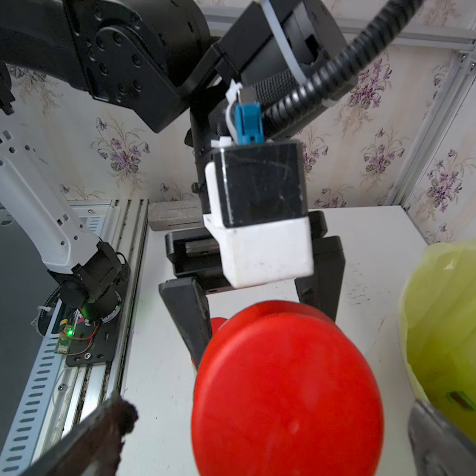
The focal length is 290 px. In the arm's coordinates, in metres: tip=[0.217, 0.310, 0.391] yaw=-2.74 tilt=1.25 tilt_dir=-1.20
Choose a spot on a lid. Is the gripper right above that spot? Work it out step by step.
Lid: at (286, 405)
Spot straight below the gripper: (264, 415)
Error right in the picture ≈ 0.007 m
Error up in the picture ≈ 0.003 m
Picture right, in the arm's axes = (cos(yaw), sin(yaw)) = (cos(-2.74), sin(-2.74)) = (-0.920, -0.391)
Picture up, in the arm's axes = (-sin(yaw), cos(yaw)) = (0.391, -0.920)
Move = error right × picture right + error up × picture up = 0.007 × (-0.920, -0.391) + 0.003 × (0.391, -0.920) = (-0.005, -0.005) m
New position = tip + move = (0.217, 0.310) + (-0.005, -0.005) = (0.212, 0.305) m
Length of the move = √((-0.005)² + (-0.005)²) = 0.007 m
Lined up (within 0.02 m)? 0.007 < 0.02, so yes
